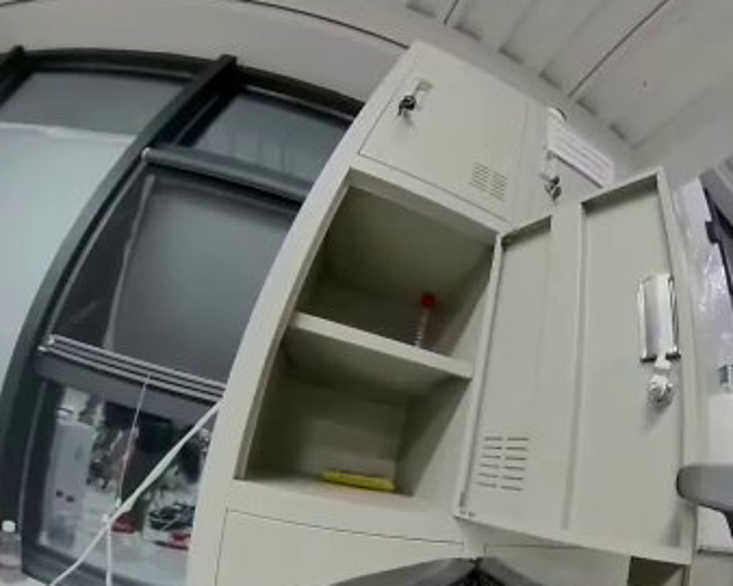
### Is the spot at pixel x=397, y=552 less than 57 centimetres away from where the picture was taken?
Yes.

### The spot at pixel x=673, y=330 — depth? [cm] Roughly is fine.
20 centimetres.

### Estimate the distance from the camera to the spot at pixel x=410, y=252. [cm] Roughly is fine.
63 centimetres.

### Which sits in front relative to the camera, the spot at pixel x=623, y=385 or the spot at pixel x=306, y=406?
The spot at pixel x=623, y=385.

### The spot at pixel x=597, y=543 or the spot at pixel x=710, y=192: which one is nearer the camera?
The spot at pixel x=597, y=543.

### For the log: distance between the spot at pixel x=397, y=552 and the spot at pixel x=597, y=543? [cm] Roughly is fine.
21 centimetres.

